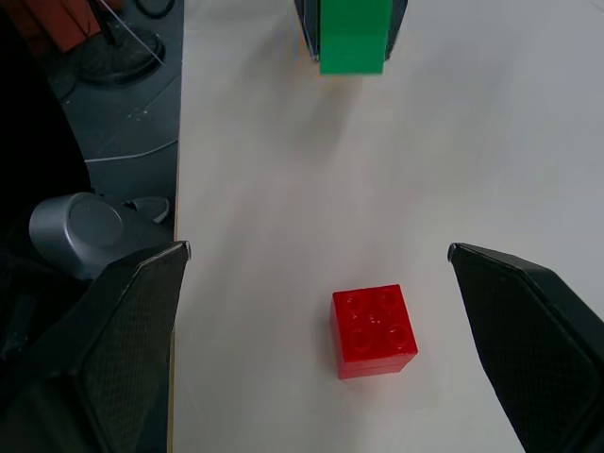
the red cube camera depth (centimeters): 14.8
pixel of the green cube: 351,39
true distance pixel 329,120 to pixel 242,266 (centimeters): 12.8
